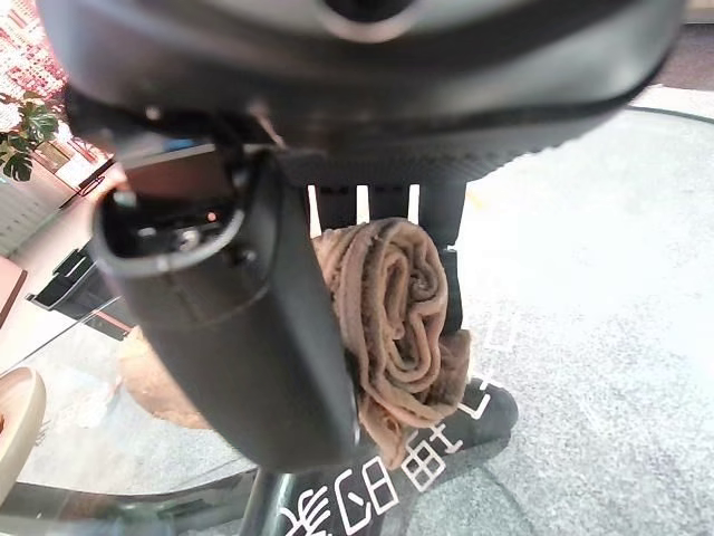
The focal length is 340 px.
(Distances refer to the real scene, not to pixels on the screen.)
Pixel <693, 491> and pixel <290, 246> are 489 mm apart.
Along the camera's viewing axis, pixel <693, 491> is 325 mm out.
Pixel <559, 102> has a depth from the camera of 54 mm.
